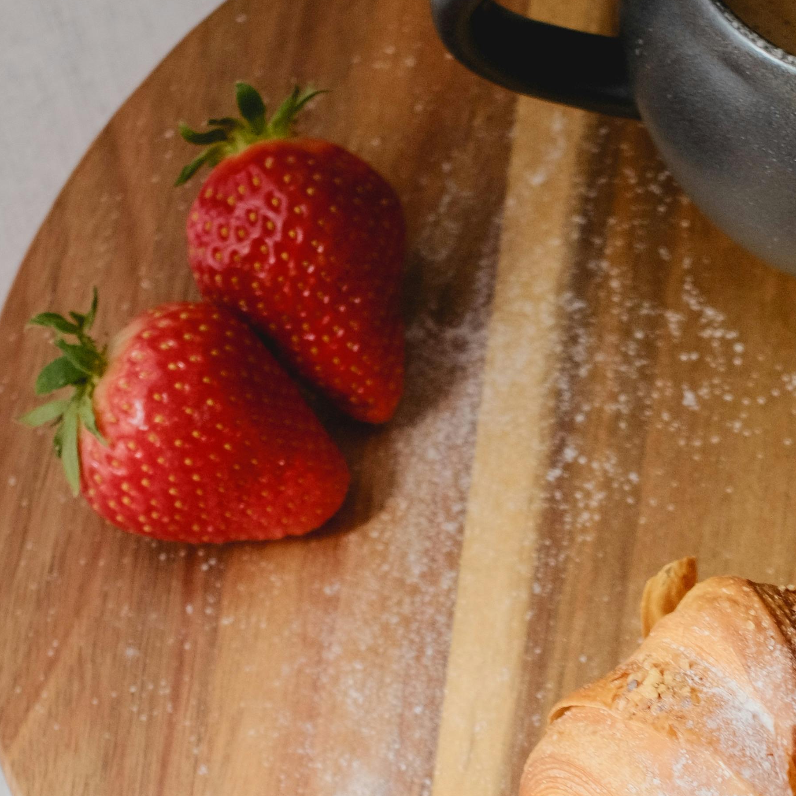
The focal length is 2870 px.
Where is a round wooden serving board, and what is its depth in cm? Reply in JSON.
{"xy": [524, 566], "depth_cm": 48.2}
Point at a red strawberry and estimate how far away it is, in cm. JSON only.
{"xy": [301, 250], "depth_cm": 47.8}
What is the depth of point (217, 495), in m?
0.471
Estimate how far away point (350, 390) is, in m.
0.486
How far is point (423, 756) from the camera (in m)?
0.472
